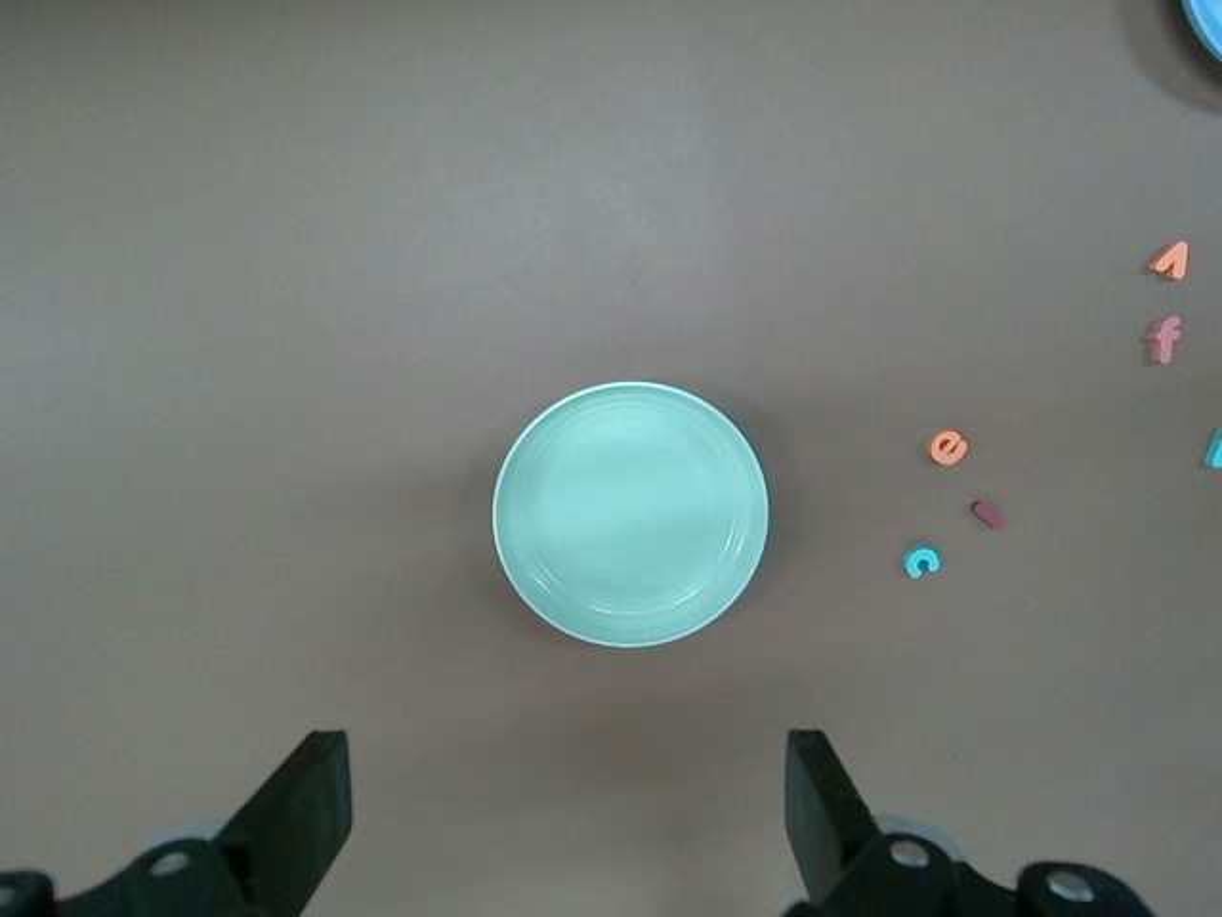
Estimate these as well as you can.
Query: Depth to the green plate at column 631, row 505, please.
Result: around 0.551 metres
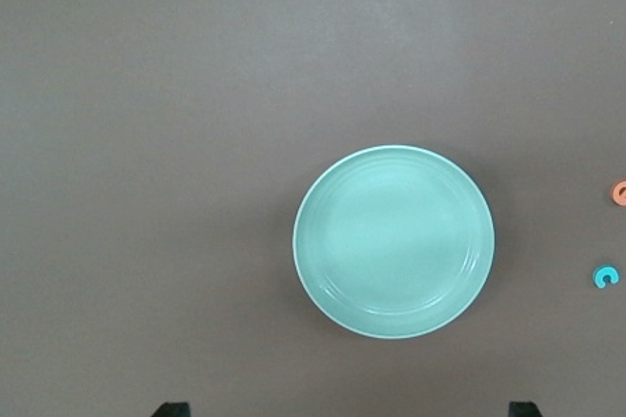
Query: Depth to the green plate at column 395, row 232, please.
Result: around 0.547 metres
